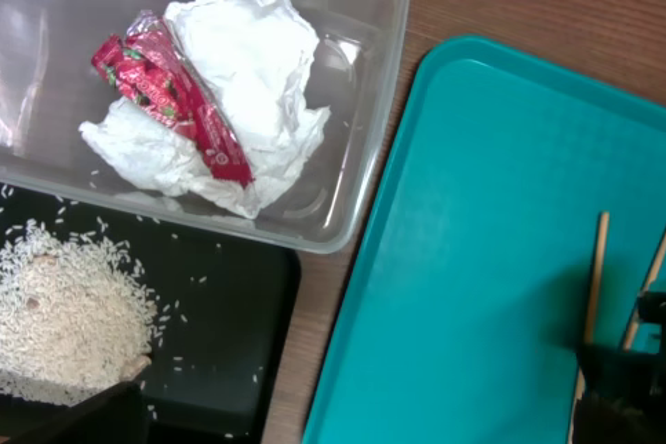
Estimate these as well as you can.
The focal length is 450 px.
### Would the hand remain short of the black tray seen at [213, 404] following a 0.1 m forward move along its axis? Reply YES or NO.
YES

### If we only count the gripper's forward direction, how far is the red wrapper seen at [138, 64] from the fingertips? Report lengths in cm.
27.0 cm

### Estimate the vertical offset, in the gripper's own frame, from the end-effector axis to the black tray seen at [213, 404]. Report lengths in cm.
Down 21.0 cm

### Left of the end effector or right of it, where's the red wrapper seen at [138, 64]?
Left

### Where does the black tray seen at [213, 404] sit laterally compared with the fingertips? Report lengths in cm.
Left 12.6 cm

